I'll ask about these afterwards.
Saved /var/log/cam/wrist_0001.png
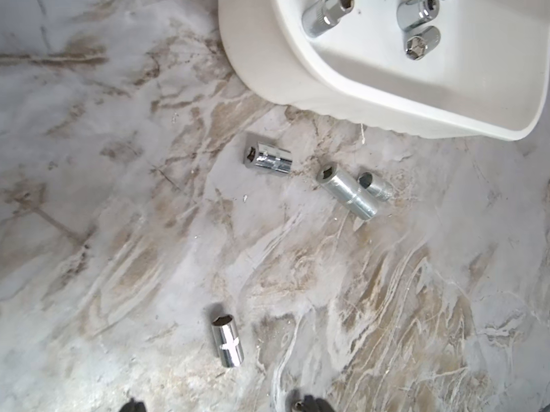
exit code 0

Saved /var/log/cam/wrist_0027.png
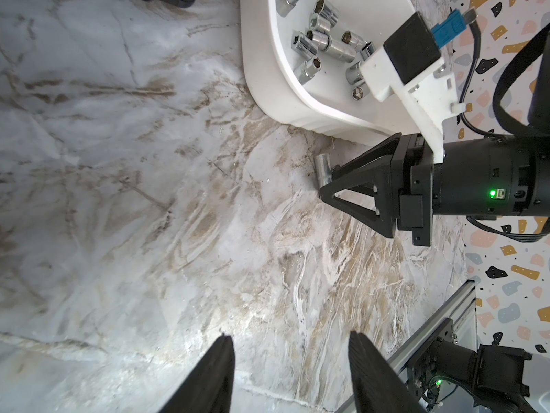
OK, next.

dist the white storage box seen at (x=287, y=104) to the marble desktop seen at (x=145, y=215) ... 13.0 centimetres
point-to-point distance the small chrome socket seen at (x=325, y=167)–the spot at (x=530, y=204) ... 16.4 centimetres
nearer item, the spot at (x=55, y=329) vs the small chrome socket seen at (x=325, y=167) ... The spot at (x=55, y=329)
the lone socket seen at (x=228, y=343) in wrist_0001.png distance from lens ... 18.2 centimetres
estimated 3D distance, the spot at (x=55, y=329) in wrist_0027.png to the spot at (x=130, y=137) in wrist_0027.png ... 11.5 centimetres
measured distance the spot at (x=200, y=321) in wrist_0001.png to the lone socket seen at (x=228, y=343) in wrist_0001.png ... 1.9 centimetres
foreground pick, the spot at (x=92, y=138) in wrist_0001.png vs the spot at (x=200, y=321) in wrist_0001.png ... The spot at (x=92, y=138) in wrist_0001.png
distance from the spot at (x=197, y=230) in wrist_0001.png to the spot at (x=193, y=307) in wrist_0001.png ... 4.0 centimetres
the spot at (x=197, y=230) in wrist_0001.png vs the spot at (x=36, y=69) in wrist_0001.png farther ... The spot at (x=197, y=230) in wrist_0001.png
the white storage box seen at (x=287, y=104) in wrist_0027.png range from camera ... 18.8 centimetres
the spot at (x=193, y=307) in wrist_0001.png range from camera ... 18.1 centimetres
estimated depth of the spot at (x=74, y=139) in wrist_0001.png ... 14.5 centimetres
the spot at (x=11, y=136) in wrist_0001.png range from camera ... 13.1 centimetres
